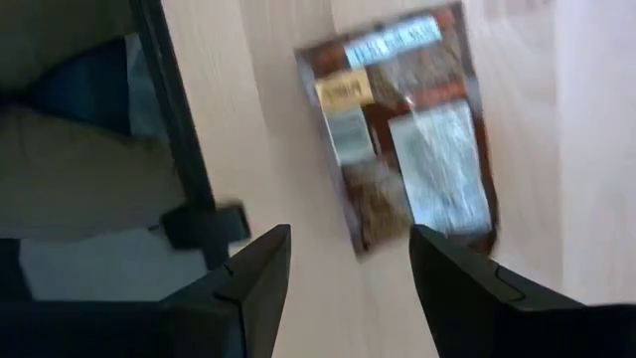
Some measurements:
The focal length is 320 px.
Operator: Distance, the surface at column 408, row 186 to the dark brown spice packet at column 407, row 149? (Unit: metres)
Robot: 0.017 metres
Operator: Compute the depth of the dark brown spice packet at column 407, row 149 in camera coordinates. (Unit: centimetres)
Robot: 14.8 centimetres
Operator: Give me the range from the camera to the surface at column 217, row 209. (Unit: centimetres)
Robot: 19.6 centimetres
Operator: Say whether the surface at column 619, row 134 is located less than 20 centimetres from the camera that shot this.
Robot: Yes
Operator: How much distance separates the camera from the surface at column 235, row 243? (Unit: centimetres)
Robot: 19.7 centimetres
